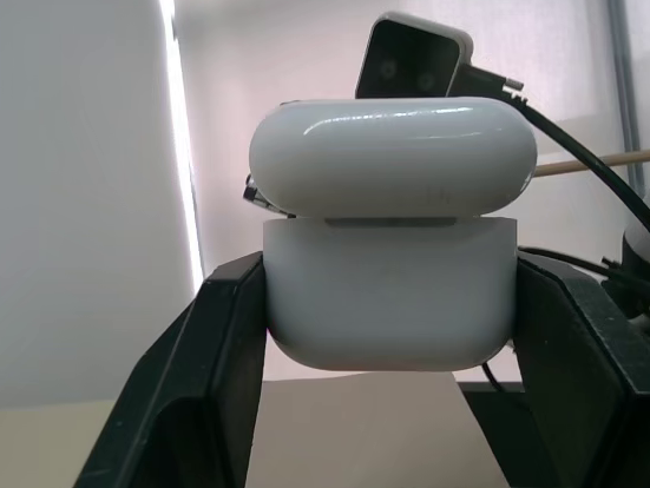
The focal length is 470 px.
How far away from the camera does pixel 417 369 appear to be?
3.54 inches

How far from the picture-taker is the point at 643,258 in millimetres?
280

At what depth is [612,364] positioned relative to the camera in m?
0.059

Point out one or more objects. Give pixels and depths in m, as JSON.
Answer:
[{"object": "lid", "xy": [394, 155], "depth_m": 0.075}]

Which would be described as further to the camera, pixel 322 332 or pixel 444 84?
pixel 444 84

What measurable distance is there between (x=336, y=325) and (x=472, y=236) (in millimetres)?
30

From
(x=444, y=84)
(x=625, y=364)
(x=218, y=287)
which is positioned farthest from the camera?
(x=444, y=84)

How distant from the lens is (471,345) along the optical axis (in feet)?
0.280

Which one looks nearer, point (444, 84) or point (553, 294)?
point (553, 294)

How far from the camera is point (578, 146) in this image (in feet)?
0.714

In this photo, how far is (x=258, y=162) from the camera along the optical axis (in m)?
0.079

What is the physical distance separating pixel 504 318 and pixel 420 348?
1.7cm

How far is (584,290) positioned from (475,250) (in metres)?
0.020

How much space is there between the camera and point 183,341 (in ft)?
0.220

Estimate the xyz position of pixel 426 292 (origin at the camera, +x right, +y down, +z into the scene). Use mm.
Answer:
(19, 9, 86)

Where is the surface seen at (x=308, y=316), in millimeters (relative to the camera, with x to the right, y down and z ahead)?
(-3, 14, 89)

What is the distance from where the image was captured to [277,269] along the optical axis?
9.0 centimetres

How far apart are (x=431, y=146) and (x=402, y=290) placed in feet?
0.091
